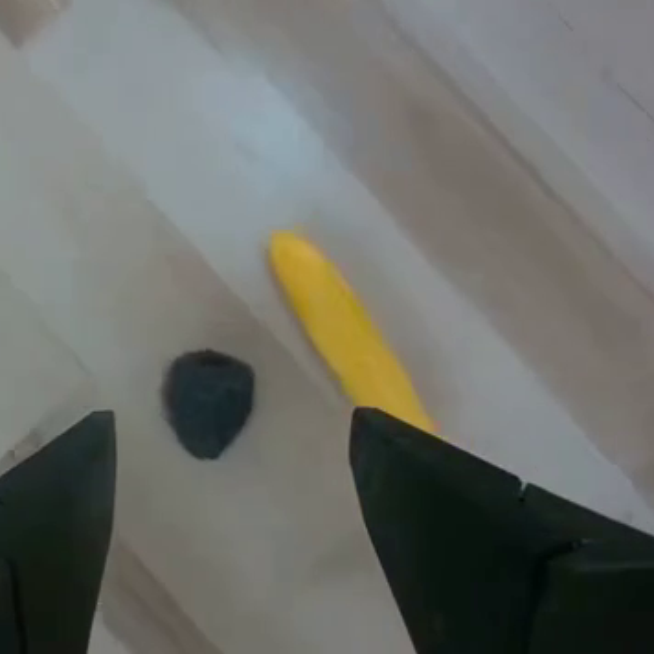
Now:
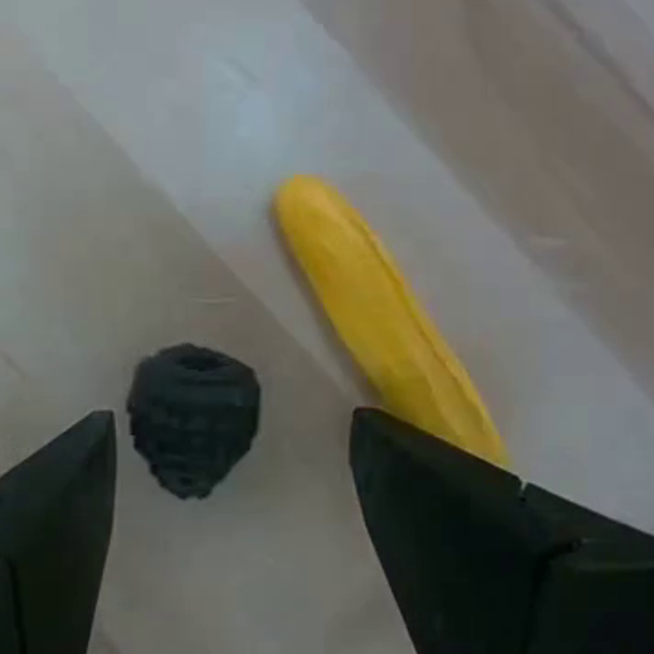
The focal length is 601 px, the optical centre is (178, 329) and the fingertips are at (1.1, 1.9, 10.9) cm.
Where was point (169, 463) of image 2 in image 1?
[191, 434]
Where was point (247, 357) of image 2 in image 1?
[248, 358]
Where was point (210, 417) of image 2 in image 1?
[219, 401]
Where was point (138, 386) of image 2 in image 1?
[168, 379]
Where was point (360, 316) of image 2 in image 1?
[329, 331]
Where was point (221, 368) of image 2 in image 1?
[228, 366]
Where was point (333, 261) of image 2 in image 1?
[310, 293]
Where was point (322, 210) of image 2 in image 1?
[302, 257]
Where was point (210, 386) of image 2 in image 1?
[220, 378]
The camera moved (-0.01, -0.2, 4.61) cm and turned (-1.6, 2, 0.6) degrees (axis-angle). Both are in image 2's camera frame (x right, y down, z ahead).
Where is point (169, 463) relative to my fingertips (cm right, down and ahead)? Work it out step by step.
Same point in image 1: (191, 434)
Lens distortion: small
Without the rotation = (191, 434) rotated by (1.6, -2, -0.6) degrees = (171, 417)
Parallax in y = 417 − 463 = -46 px
Pixels from centre = 417 − 329 = 88 px
Depth = (focal length × move down − pixels from centre × move ahead) ÷ parallax = (601 × (-0.2) − 88 × 4.61) ÷ (-46) = (-120.2 − 405.68) ÷ (-46) = -525.88 ÷ (-46) = 11.4 cm
Right of the camera = (x − centre x) × depth ÷ focal length = (169 − 178) × 11.4 ÷ 601 = -0.2 cm
Down from the camera = (y − centre y) × depth ÷ focal length = (463 − 329) × 11.4 ÷ 601 = 2.5 cm
From the fingertips = (right, down, depth) − fingertips = (-0.2, 2.5, 11.4) − (1.1, 1.9, 10.9) = (-1.3, 0.6, 0.5) cm
Between the fingers? yes
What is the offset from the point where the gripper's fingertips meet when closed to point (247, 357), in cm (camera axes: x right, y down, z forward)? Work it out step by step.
Same point in image 1: (248, 358)
Lens distortion: small
Without the rotation = (248, 358) rotated by (1.6, -2, -0.6) degrees = (227, 341)
Parallax in x = 227 − 247 = -20 px
Pixels from centre = 227 − 178 = 49 px
Depth = (focal length × move right − pixels from centre × move ahead) ÷ parallax = (601 × (-0.01) − 49 × 4.61) ÷ (-20) = (-6.01 − 225.89) ÷ (-20) = -231.9 ÷ (-20) = 11.6 cm
Right of the camera = (x − centre x) × depth ÷ focal length = (247 − 178) × 11.6 ÷ 601 = 1.3 cm
Down from the camera = (y − centre y) × depth ÷ focal length = (357 − 329) × 11.6 ÷ 601 = 0.5 cm
From the fingertips = (right, down, depth) − fingertips = (1.3, 0.5, 11.6) − (1.1, 1.9, 10.9) = (0.2, -1.4, 0.7) cm
Between the fingers? maybe
